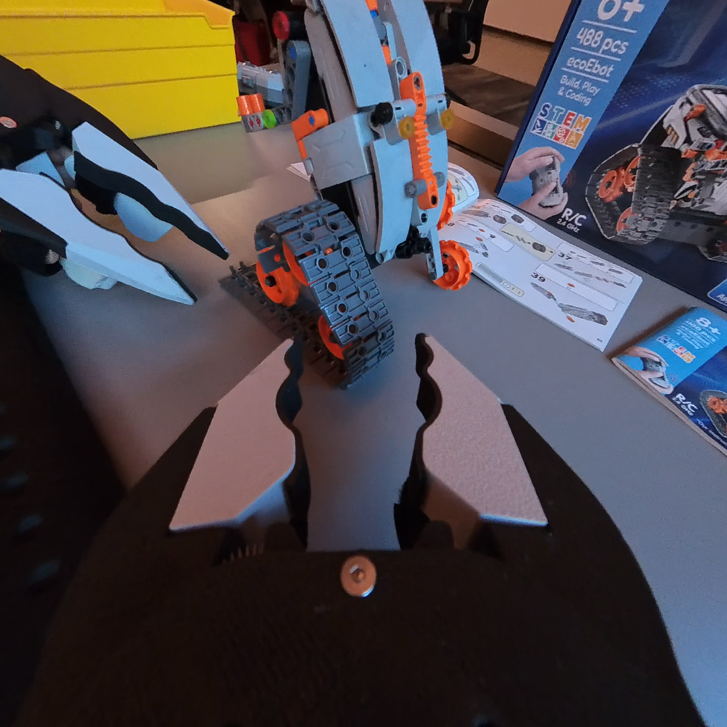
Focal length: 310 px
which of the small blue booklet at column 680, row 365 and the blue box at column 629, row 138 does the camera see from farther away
blue box
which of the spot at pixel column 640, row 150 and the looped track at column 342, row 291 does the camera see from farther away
spot at pixel column 640, row 150
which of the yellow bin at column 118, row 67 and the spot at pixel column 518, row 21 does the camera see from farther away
spot at pixel column 518, row 21
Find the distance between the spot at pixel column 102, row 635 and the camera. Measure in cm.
4.7
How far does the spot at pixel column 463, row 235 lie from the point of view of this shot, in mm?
291
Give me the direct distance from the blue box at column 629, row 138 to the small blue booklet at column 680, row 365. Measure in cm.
19.4
